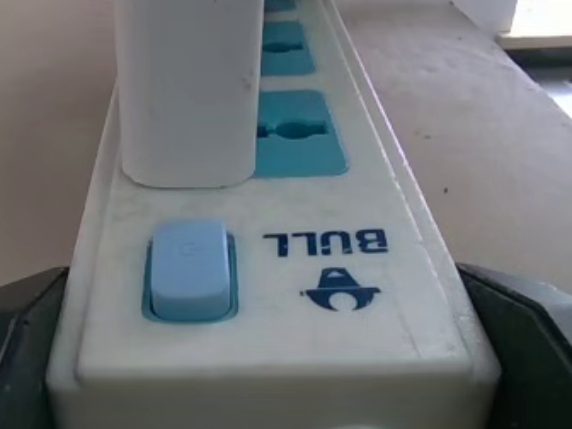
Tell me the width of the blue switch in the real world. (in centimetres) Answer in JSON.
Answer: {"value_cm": 1.2}
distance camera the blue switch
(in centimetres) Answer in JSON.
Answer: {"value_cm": 9.2}
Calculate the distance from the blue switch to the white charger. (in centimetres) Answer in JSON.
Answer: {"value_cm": 3.6}
